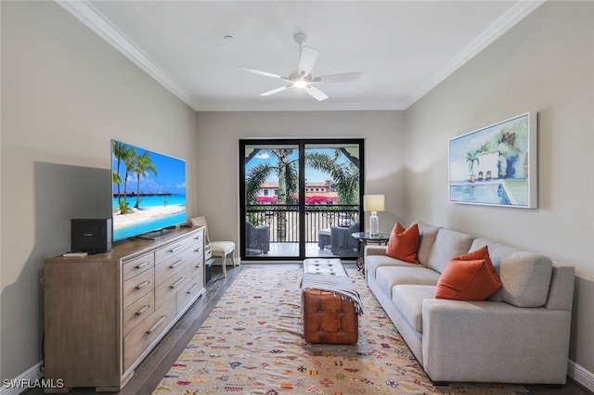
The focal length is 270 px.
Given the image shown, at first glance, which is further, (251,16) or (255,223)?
(255,223)

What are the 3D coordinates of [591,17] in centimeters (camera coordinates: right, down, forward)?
(191, -117, 179)

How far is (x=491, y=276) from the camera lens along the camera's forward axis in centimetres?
202

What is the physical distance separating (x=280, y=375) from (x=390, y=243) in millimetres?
2234

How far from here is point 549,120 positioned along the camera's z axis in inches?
82.4

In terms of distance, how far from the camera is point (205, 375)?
204cm

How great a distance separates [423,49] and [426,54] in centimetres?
14

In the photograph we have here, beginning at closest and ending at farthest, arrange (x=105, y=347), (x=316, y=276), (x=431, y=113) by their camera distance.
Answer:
(x=105, y=347) < (x=316, y=276) < (x=431, y=113)

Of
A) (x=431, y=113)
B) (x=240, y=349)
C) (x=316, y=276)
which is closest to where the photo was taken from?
(x=240, y=349)

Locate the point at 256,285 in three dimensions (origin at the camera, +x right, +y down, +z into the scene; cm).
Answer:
(-58, 127, 397)

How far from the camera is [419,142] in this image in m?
4.44

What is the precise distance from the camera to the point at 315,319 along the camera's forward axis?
2.40 m

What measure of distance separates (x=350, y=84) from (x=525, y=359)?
365cm

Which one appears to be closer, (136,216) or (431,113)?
(136,216)

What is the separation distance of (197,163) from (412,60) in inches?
150

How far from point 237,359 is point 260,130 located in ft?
12.5

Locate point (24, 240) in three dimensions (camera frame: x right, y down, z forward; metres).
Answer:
(-1.82, 0.29, 1.84)

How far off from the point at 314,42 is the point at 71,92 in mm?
2244

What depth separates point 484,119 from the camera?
2830 mm

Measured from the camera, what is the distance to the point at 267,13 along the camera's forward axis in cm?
241

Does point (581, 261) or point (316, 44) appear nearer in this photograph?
point (581, 261)

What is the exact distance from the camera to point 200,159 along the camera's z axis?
507 centimetres

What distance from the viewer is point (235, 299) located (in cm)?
345
